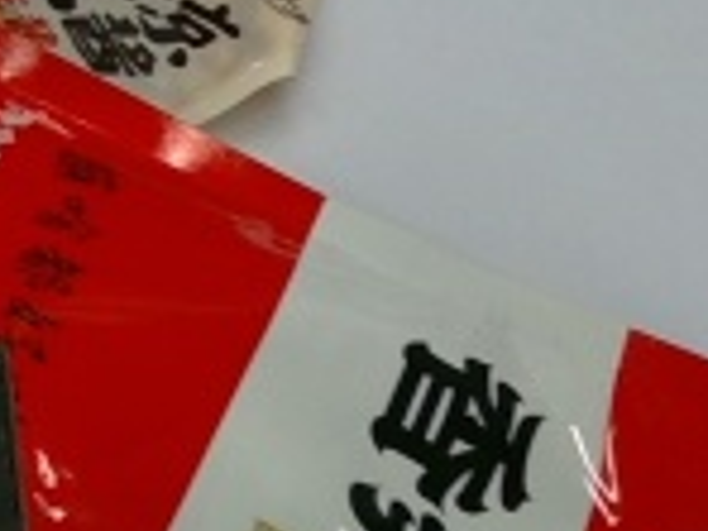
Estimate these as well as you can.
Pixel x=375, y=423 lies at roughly 15 centimetres from the camera.
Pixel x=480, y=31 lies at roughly 23 centimetres from the camera.
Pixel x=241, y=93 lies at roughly 19 centimetres from the camera.
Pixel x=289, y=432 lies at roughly 14 centimetres from the camera.
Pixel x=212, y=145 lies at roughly 18 centimetres from the camera.
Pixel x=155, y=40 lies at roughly 20 centimetres from the camera.
